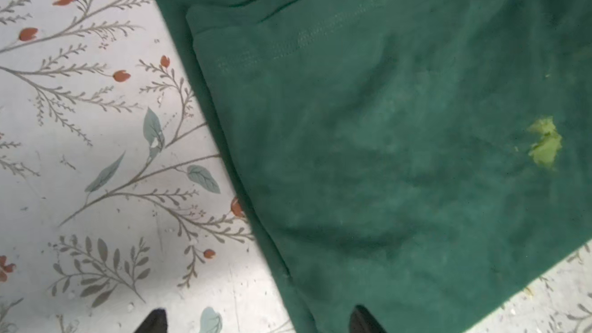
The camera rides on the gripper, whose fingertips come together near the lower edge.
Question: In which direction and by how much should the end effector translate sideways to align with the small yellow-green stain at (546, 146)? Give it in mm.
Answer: Roughly 181 mm to the right.

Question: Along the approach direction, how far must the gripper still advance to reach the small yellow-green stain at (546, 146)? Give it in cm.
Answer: 10.5 cm.

